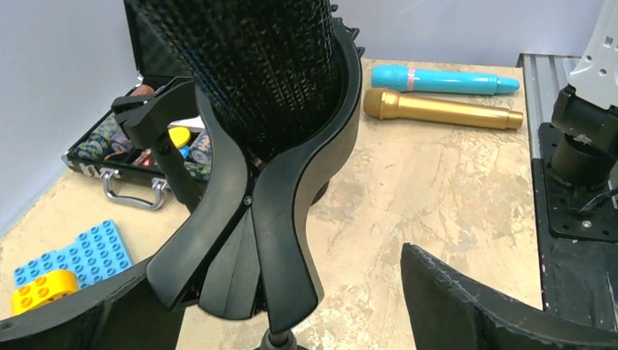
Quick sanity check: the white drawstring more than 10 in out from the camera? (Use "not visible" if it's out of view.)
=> not visible
